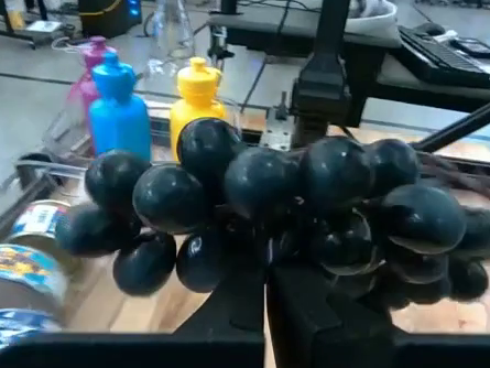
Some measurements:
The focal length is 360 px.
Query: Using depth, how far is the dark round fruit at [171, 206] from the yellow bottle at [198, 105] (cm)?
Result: 34.6
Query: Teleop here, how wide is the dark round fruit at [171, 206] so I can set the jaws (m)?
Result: 0.021
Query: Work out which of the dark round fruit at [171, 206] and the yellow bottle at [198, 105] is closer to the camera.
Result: dark round fruit
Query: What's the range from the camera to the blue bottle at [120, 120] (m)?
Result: 0.433
